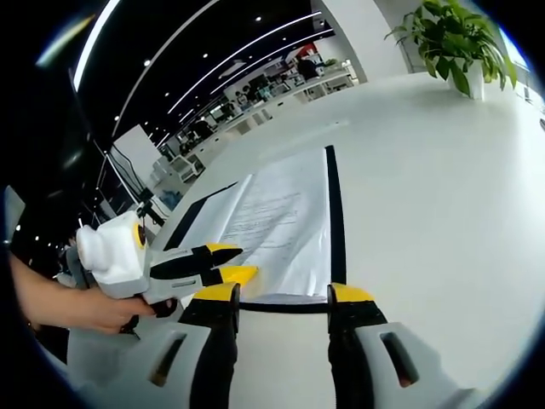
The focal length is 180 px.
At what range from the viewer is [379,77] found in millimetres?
1774

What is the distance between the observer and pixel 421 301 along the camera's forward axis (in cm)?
9.7

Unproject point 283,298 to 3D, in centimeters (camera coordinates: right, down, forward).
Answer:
(0.4, 8.8, 16.1)

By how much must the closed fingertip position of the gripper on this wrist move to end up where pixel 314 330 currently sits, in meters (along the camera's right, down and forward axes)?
(0.027, 0.045, 0.004)

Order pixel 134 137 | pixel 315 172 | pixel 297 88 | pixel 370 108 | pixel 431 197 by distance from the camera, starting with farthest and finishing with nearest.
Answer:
pixel 134 137 > pixel 297 88 > pixel 370 108 > pixel 315 172 > pixel 431 197

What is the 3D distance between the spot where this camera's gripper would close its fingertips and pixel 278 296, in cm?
4.6

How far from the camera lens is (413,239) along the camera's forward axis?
0.452 feet

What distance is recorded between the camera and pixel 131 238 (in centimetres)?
12.1

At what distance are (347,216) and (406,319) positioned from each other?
137mm

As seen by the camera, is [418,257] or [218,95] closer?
[418,257]

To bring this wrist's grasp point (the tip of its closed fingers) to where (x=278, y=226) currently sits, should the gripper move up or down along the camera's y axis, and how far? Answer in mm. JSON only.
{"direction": "up", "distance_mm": 38}

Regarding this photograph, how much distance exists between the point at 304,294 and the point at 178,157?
135.25 inches

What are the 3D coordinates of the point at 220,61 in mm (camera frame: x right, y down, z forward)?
(-1683, -4132, 3602)

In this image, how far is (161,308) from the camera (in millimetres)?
144

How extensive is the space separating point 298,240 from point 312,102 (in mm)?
906

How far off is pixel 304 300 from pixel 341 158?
25.1 cm

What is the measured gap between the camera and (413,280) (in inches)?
4.45

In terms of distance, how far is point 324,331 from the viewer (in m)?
0.125

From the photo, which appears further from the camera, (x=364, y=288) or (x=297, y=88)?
(x=297, y=88)

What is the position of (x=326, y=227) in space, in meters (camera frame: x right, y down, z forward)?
(0.053, 0.022, 0.198)

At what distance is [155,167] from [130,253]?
4.148m

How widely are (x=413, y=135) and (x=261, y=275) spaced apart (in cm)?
33.9

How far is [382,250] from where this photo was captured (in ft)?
0.497

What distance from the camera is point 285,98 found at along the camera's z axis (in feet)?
6.734

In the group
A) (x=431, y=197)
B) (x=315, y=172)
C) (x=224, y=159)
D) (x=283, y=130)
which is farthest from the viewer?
(x=224, y=159)

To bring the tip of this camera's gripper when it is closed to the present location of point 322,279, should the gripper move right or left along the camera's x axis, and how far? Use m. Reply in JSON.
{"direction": "right", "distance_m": 0.035}
